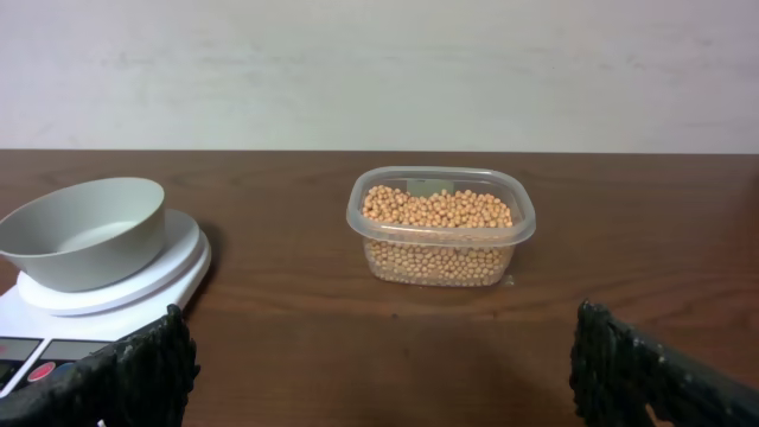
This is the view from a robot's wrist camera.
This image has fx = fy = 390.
[request] How far to the left or right of where the gripper is pointing is the scale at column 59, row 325 (meters)? Format: JSON Count left as positive.
[reply] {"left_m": 0.242}
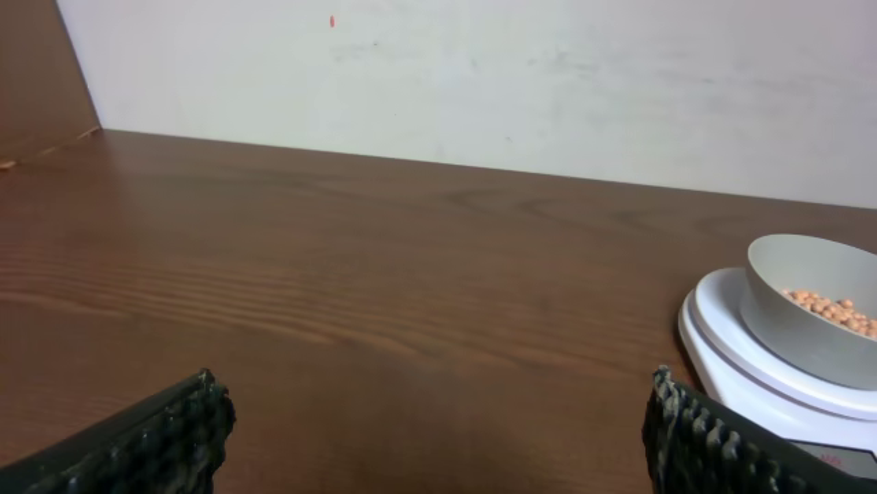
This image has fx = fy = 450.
[request] How far to the left or right of where the gripper is pointing is the bowl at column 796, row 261 (meters)? Format: JSON Use signs: + is left.
[reply] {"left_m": -0.264}
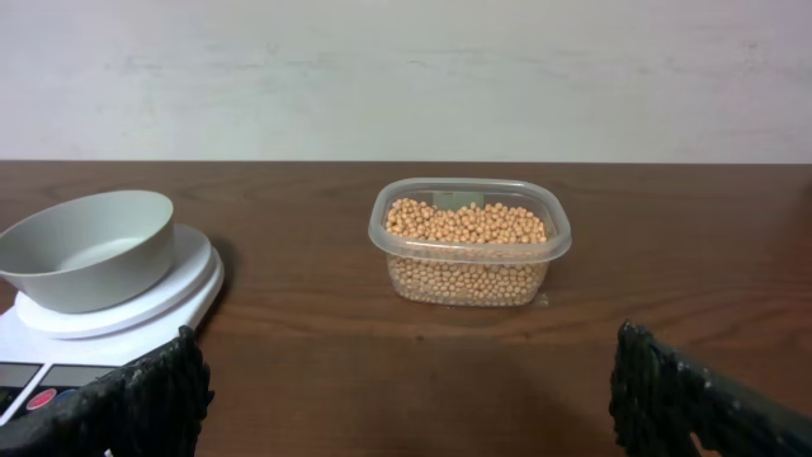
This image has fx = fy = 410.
[request] How far to the left or right of where the gripper is pointing is the scale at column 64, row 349 (meters)? Format: JSON Count left as positive.
[reply] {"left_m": 0.241}
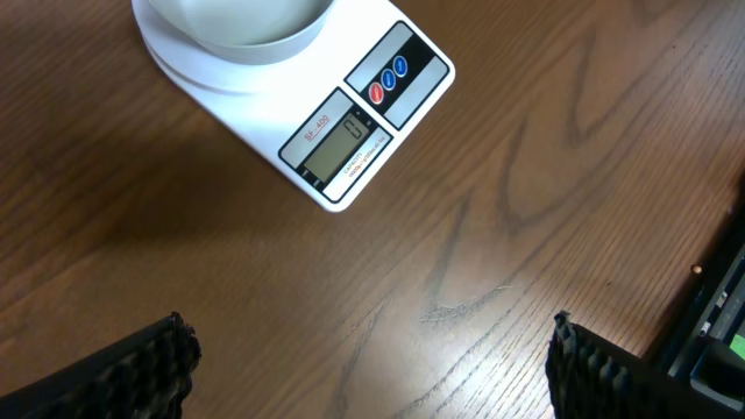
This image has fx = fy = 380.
[request] How far to the left or right of where the gripper is pointing is the scale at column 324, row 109 (meters)? Format: JSON Count left as positive.
[reply] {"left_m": 0.036}
